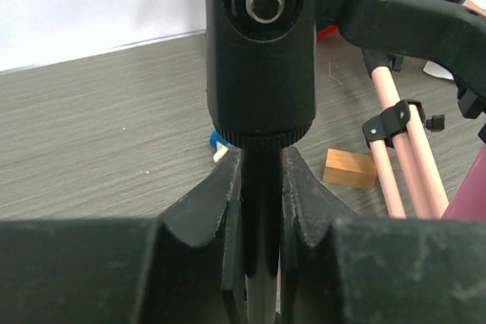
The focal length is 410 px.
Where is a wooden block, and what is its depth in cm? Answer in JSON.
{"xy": [348, 166], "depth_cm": 40.3}
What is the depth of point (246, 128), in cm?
8.2
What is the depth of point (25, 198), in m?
0.386
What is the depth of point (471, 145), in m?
0.463
